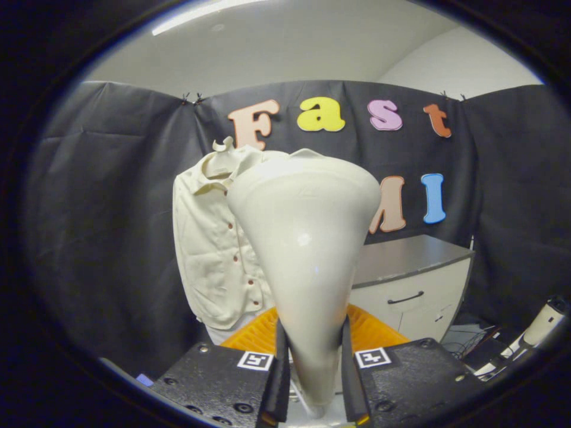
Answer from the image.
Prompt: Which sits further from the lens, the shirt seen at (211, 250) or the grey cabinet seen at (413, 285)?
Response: shirt

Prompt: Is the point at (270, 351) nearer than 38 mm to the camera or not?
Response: no

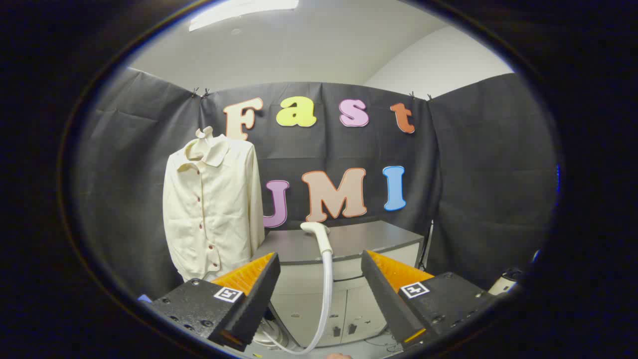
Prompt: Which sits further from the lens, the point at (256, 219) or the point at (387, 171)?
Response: point at (387, 171)

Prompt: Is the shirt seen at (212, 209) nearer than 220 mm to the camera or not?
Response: no

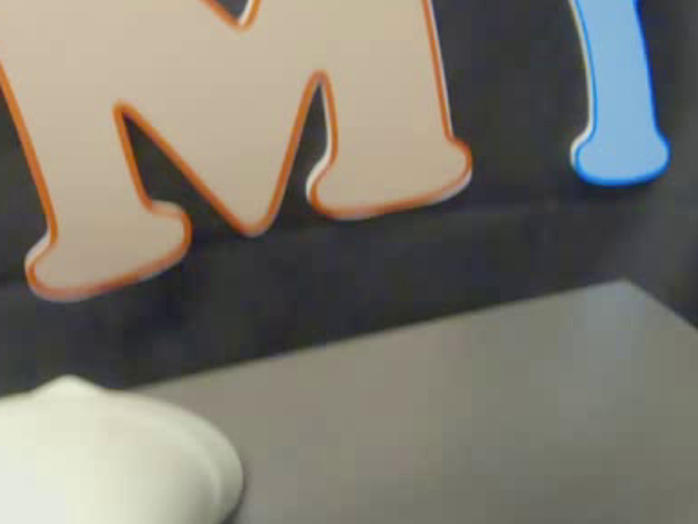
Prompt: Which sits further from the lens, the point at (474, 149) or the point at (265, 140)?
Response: point at (474, 149)

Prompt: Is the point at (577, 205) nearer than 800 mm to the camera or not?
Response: yes

